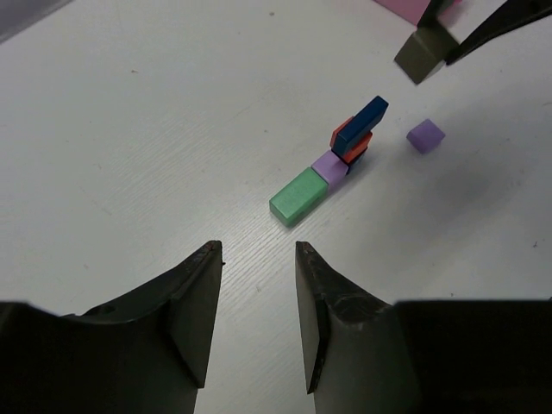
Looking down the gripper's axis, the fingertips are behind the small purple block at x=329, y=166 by 187mm.
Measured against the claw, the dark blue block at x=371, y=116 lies right.
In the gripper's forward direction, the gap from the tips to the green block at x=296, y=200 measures 151mm.
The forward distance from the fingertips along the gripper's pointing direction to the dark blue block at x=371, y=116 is 188mm.
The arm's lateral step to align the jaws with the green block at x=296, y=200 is 32mm to the right.
